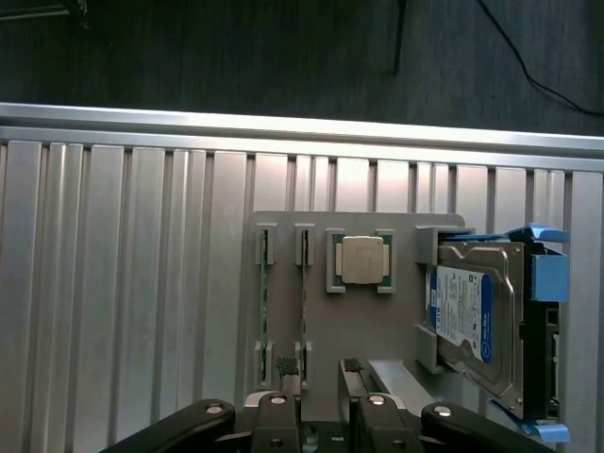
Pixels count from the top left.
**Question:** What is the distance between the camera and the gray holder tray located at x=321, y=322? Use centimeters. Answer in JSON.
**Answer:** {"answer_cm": 35.1}

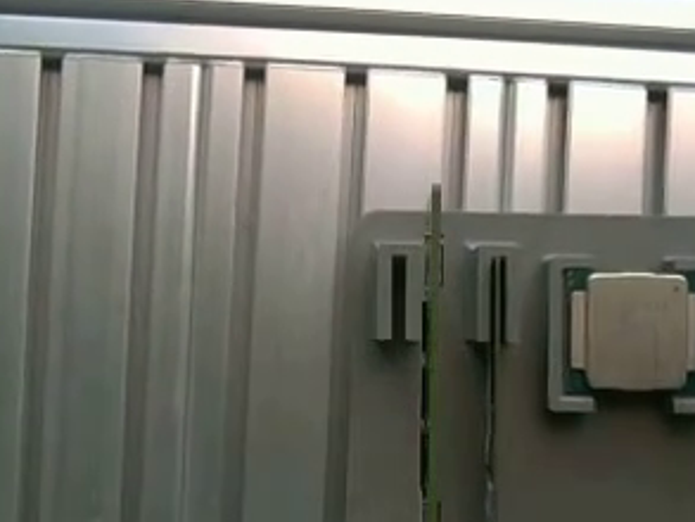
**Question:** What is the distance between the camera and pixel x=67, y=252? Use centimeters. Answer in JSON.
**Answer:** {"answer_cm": 36.7}

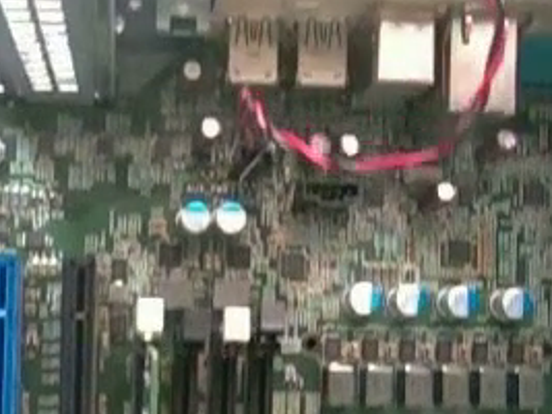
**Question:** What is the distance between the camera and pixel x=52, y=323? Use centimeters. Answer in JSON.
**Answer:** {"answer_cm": 21.3}

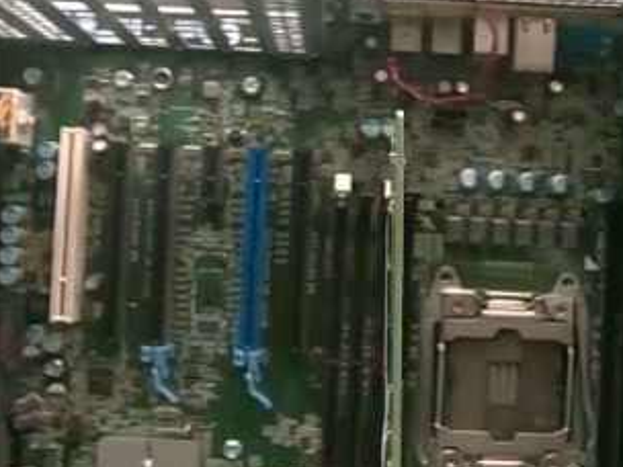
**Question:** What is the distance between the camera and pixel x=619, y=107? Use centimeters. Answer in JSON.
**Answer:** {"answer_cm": 36.5}

